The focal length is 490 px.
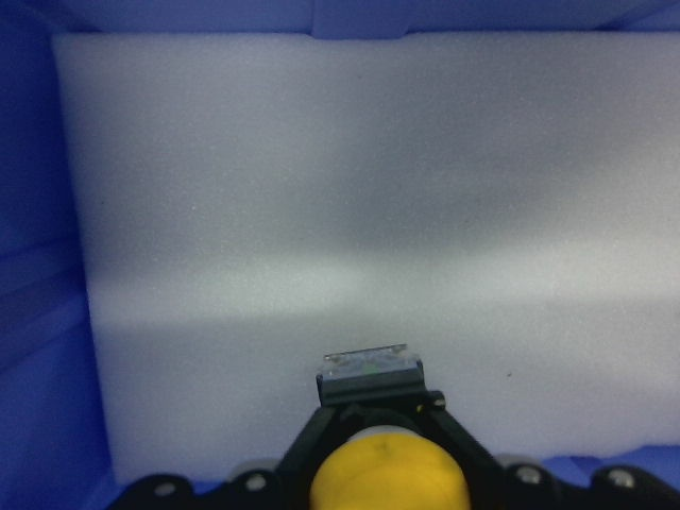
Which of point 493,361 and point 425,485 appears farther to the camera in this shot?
point 493,361

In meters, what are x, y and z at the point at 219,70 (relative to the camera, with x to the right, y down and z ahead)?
(-0.044, -0.066, 0.177)

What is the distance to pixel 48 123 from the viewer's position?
168 millimetres

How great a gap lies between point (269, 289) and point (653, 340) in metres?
0.161

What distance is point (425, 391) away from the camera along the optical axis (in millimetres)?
155

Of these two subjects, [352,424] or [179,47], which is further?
[179,47]

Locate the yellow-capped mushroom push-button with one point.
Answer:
(388, 480)

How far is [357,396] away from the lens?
0.155 metres

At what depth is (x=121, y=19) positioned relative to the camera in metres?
0.161

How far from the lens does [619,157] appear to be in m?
0.193

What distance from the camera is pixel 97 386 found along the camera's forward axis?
0.194 metres

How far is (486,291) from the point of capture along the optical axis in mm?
198

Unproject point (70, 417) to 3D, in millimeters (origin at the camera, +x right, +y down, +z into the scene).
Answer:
(-96, 57, 175)

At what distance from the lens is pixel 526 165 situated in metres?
0.191

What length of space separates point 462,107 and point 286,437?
13.1 cm

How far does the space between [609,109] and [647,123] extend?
17 mm

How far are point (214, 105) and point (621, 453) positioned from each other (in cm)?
22.1

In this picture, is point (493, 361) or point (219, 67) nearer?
point (219, 67)
